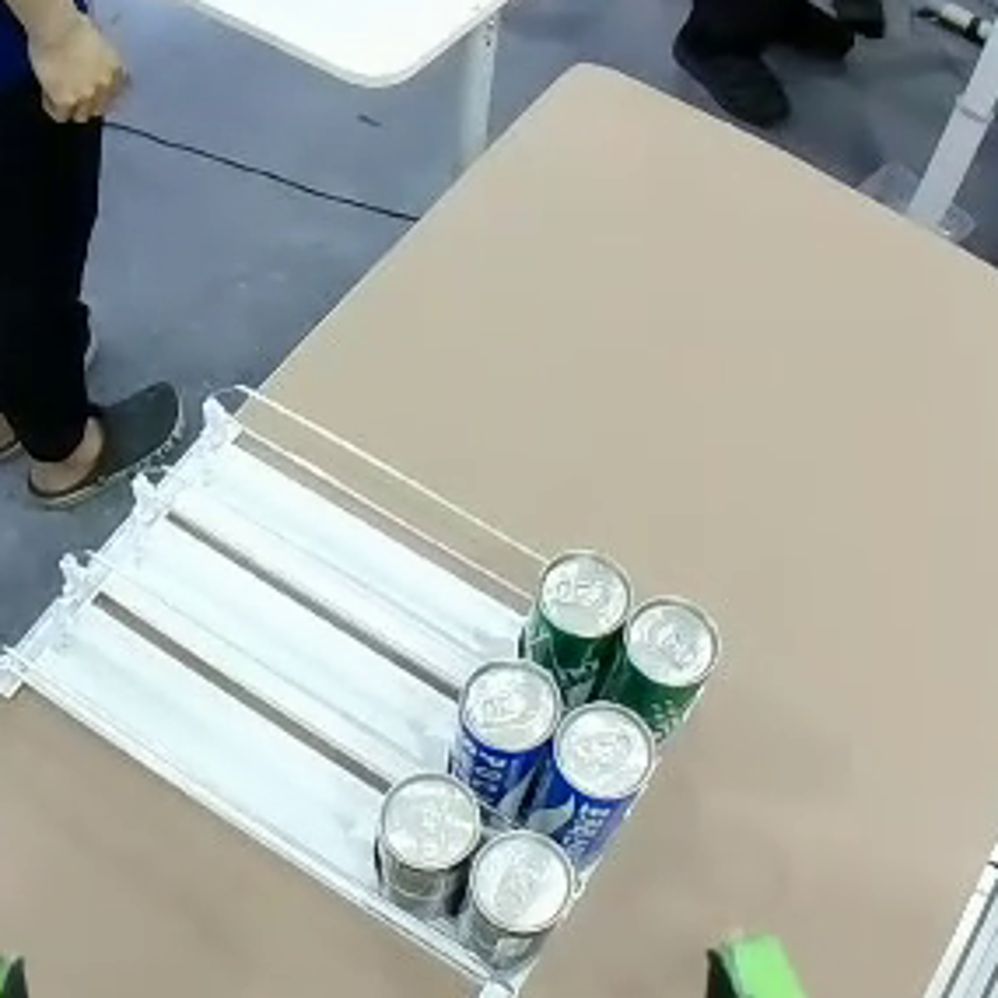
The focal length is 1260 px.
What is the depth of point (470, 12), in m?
1.12
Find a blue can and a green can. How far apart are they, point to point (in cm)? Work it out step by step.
Blue can: pixel (513, 702), depth ≈ 63.2 cm
Green can: pixel (667, 656), depth ≈ 64.5 cm
Offset across the image ≈ 8.6 cm
Depth offset = 64.5 - 63.2 = 1.3 cm
Distance = √(offset across the image² + depth offset²) = √(8.6² + 1.3²) = 8.7 cm
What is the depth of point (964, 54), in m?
2.48
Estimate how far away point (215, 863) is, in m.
0.73
